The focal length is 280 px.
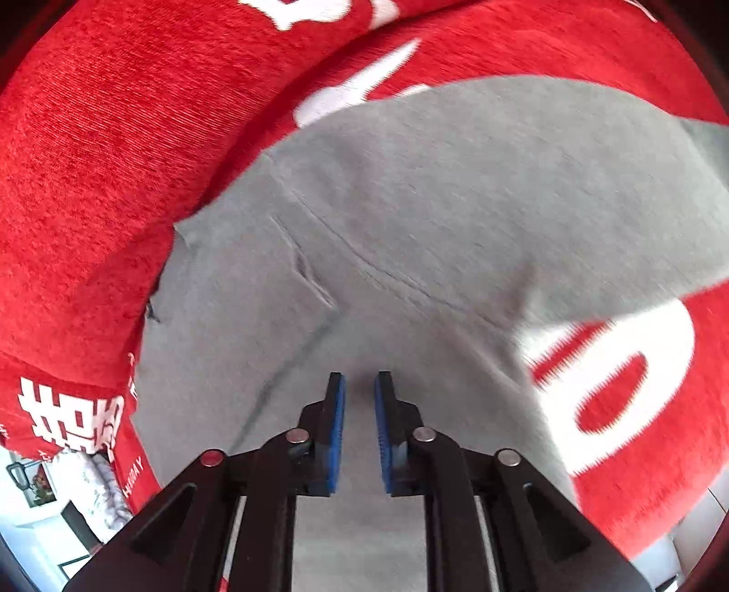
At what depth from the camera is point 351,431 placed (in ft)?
0.421

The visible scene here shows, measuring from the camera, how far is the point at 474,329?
4.14 inches

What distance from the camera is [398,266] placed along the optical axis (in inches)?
4.83

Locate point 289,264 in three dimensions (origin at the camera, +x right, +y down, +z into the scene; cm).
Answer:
(-3.9, -2.5, 15.3)

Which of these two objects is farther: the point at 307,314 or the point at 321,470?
the point at 307,314

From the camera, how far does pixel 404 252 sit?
0.122 m

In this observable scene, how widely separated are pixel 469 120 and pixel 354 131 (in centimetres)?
6.2

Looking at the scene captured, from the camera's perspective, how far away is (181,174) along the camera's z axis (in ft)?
0.574

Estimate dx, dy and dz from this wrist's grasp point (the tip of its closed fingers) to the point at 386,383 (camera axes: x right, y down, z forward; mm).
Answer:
(10, -8, -21)

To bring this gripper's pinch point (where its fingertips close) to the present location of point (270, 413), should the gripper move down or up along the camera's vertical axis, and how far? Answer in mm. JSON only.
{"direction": "down", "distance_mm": 25}

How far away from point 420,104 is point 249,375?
19.2 cm

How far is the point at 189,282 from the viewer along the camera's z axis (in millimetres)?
213

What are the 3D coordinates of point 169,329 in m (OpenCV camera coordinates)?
(-0.186, 0.020, 0.231)

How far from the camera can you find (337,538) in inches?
5.05

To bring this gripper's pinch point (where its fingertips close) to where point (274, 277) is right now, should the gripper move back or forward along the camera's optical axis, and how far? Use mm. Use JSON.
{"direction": "forward", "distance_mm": 28}

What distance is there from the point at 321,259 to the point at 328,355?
49mm

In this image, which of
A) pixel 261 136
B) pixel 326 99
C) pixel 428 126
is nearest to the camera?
pixel 428 126

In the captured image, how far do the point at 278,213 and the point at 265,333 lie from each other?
2.84 inches

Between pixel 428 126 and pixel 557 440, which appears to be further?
pixel 428 126

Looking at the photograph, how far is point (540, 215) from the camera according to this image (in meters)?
0.095

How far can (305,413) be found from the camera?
98 millimetres

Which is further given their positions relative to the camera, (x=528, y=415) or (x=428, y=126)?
(x=428, y=126)

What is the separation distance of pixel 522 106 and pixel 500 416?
5.91 inches

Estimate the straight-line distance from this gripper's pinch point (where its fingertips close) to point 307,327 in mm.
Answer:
42

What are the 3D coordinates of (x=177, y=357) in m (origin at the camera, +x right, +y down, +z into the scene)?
(-0.166, 0.044, 0.217)

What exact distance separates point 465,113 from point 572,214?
0.074 meters

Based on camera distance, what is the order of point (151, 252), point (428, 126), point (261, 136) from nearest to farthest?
point (428, 126) < point (261, 136) < point (151, 252)
